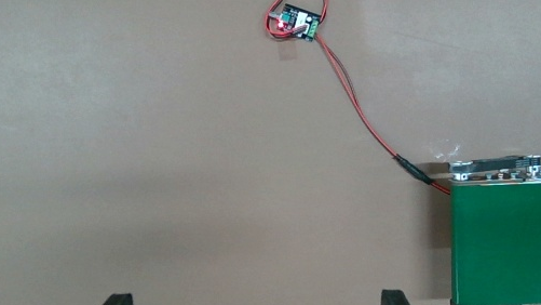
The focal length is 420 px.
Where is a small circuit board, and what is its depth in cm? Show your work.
Pixel: (294, 18)
Edges: (278, 16), (316, 28)
Apparent size = sqrt((316 - 278)**2 + (28 - 16)**2) = 40 px
True size ~ 5.1 cm
Distance = focal length * true size / apparent size = 420 * 5.1 / 40 = 53.5 cm
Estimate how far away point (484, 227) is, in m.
0.492
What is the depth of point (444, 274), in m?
0.570
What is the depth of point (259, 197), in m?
0.567
